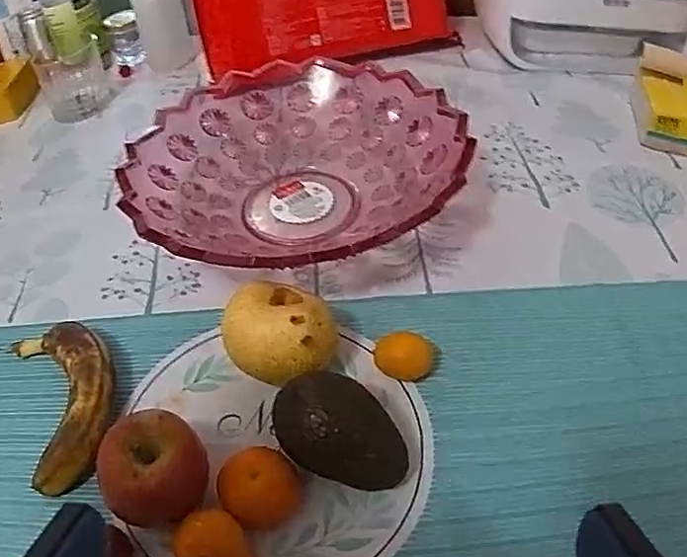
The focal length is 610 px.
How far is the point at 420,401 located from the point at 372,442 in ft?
0.214

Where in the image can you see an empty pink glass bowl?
(296,171)

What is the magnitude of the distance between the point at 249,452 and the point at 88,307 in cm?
21.0

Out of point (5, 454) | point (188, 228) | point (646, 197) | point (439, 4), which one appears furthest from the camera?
point (439, 4)

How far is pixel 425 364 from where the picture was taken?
14.50 inches

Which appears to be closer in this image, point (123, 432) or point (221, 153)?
point (123, 432)

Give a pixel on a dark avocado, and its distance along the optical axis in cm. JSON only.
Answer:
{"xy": [340, 430], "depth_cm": 31.7}

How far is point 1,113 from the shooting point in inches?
26.43

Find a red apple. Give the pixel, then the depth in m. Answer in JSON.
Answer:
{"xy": [151, 464], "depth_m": 0.292}

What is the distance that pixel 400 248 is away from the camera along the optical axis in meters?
0.464

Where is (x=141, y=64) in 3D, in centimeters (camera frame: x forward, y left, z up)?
(73.8, 26.5, 28.9)

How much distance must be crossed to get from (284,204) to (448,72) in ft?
0.931

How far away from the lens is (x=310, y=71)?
1.794 feet

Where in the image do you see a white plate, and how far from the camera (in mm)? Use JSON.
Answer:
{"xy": [390, 536], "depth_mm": 313}

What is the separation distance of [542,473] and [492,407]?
0.054 m

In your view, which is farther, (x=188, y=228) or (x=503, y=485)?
(x=188, y=228)

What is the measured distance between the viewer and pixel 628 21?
57.4cm

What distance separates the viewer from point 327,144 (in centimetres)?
54.4

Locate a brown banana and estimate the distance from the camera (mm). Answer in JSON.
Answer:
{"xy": [80, 410], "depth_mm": 348}

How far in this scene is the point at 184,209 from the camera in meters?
0.471

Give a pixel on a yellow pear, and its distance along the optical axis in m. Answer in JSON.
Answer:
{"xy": [278, 328], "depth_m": 0.348}

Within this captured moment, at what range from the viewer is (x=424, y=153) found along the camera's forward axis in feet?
1.584

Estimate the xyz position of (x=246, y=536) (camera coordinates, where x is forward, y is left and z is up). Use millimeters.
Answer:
(298, 52, -137)
